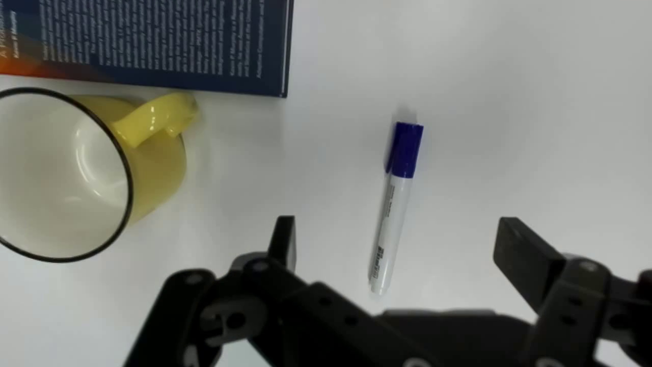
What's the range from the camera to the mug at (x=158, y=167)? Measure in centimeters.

23.1 cm.

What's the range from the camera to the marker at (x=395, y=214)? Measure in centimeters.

27.0 cm.

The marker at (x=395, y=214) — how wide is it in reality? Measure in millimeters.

18 mm.

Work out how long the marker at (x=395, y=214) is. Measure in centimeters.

13.8 cm.

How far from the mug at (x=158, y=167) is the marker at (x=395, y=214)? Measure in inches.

6.3 in.

